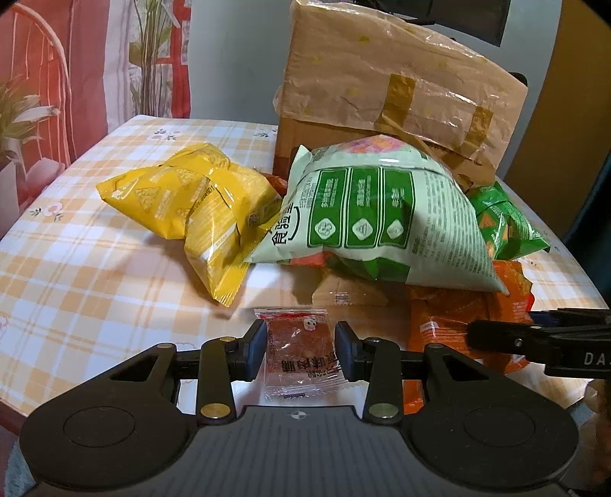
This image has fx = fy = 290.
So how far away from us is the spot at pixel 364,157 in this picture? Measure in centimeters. 18.3 centimeters.
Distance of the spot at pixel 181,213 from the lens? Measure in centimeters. 18.7 centimeters.
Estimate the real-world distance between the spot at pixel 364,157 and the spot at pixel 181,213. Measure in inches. 5.2 inches.
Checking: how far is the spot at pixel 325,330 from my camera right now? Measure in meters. 0.167 meters.
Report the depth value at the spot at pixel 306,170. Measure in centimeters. 20.0 centimeters.
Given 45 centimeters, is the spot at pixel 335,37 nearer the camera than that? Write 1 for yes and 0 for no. 1
